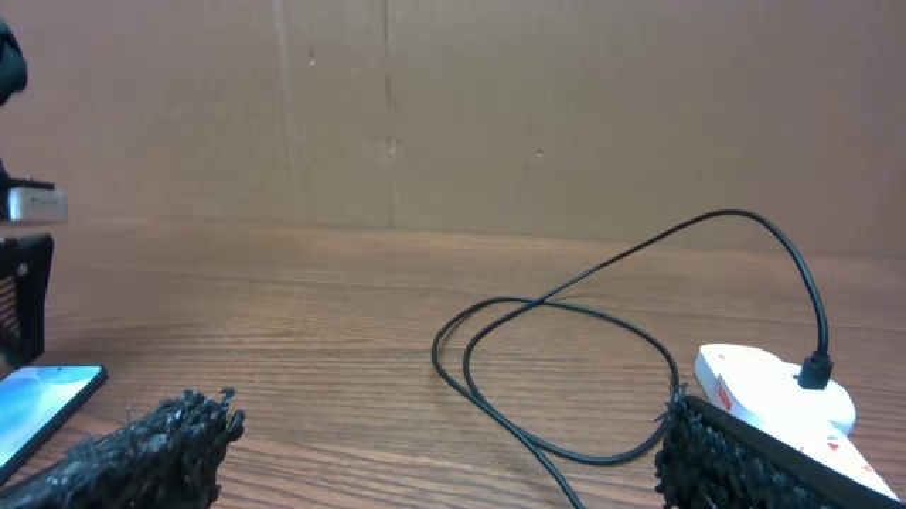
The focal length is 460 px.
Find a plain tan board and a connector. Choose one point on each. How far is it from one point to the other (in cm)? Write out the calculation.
Plain tan board: pixel (605, 118), depth ≈ 54.8 cm
Connector: pixel (818, 365), depth ≈ 28.4 cm
Gap in the image plane ≈ 23.6 cm
Depth gap = 54.8 − 28.4 = 26.4 cm
Straight-line distance = √(gap in the image plane² + depth gap²) = √(23.6² + 26.4²) = 35.4 cm
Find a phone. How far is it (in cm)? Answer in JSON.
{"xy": [46, 390], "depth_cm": 35.5}
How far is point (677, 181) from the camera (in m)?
0.566
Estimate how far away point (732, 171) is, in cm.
55.1
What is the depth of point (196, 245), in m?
0.613
